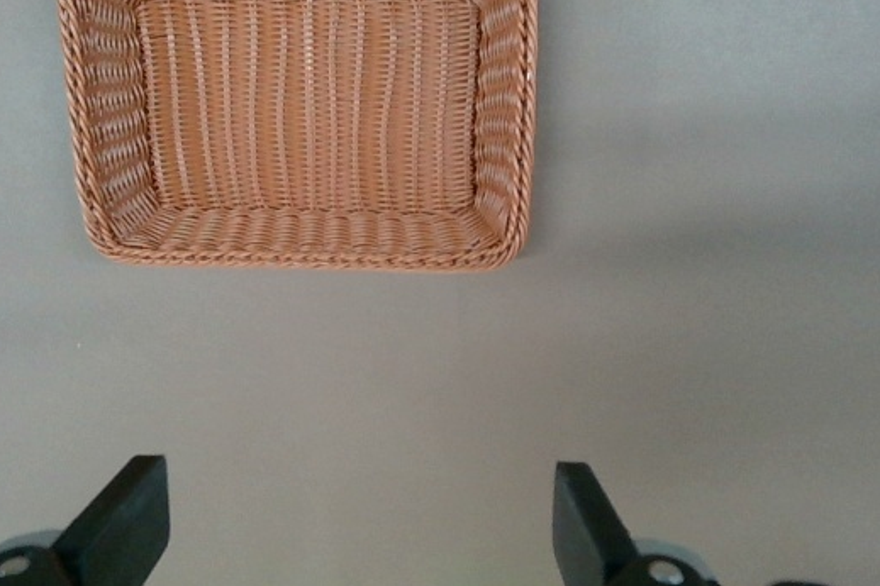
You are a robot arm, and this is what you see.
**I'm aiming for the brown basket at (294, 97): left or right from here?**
left

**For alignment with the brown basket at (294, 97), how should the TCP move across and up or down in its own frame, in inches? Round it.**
The gripper should go 3 in to the left and 6 in up.

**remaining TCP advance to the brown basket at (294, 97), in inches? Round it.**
About 15 in, forward only.

